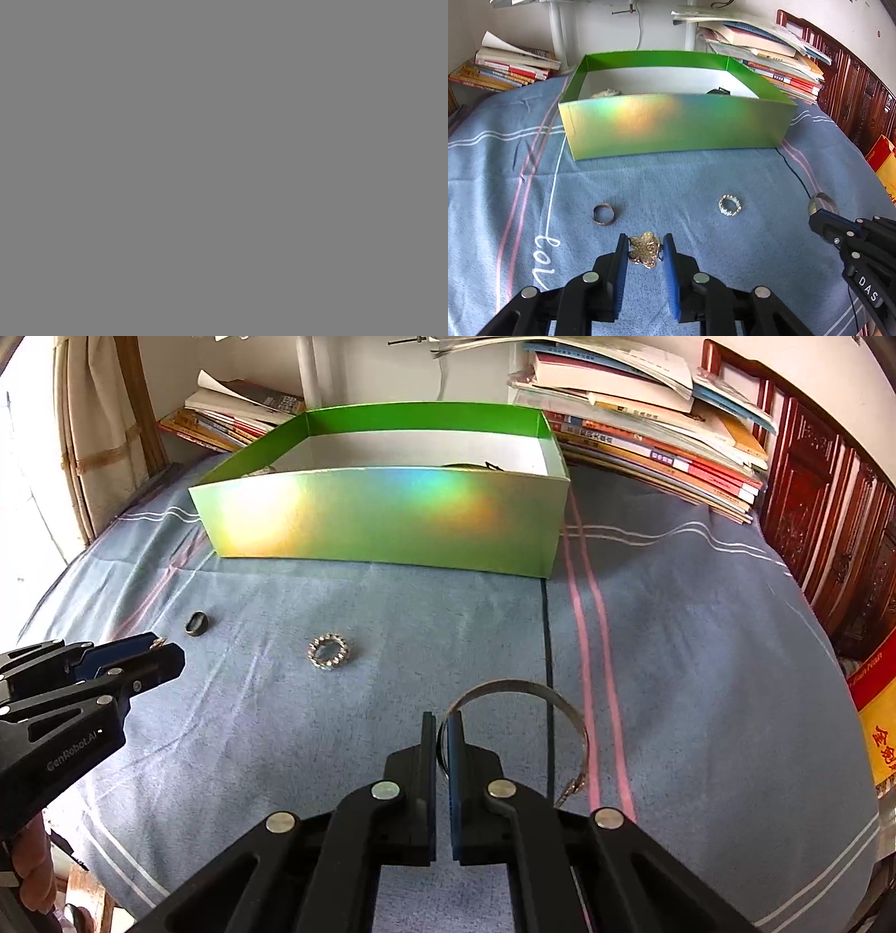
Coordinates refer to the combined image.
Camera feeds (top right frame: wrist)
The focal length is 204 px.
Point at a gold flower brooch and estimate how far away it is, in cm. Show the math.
Pixel: (644, 250)
Edge pixels: (644, 266), (645, 231)
Size in pixels = √((645 − 644)² + (266 − 231)²) = 35 px
Physical size ≈ 2.2 cm
Distance = focal length × physical size ÷ size in pixels = 204 × 2.2 ÷ 35 = 12.8 cm
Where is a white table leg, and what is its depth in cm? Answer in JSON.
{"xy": [557, 31], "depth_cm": 35.9}
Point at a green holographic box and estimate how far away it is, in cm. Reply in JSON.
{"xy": [677, 127], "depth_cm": 20.0}
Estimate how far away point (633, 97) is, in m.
0.167
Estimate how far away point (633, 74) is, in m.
0.322
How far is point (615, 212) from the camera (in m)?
0.179
